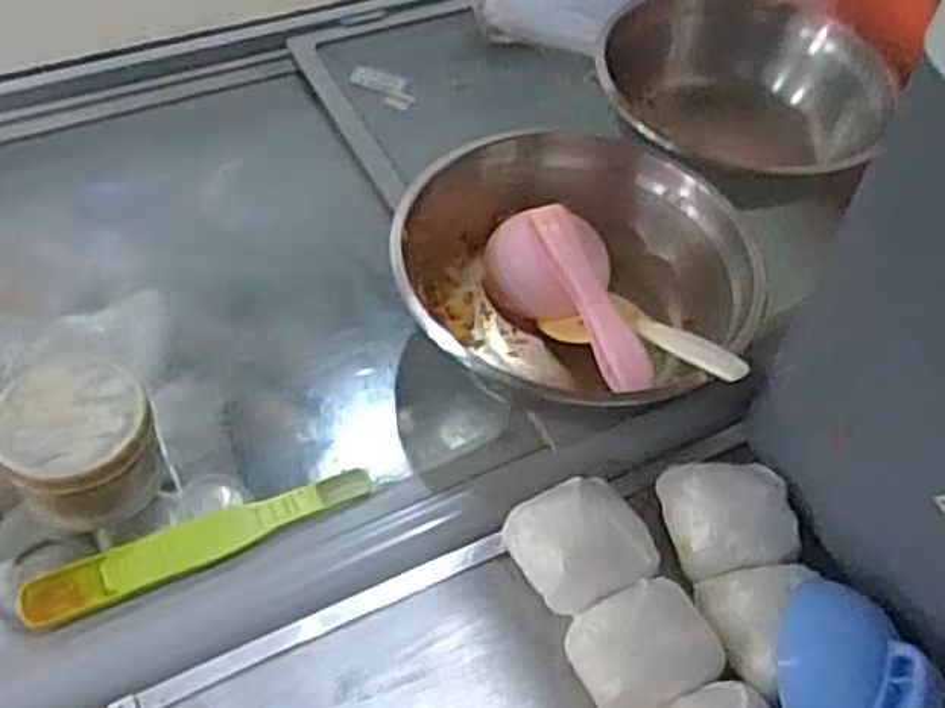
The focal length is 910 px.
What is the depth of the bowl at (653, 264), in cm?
65.4
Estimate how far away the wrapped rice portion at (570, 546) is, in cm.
55.8
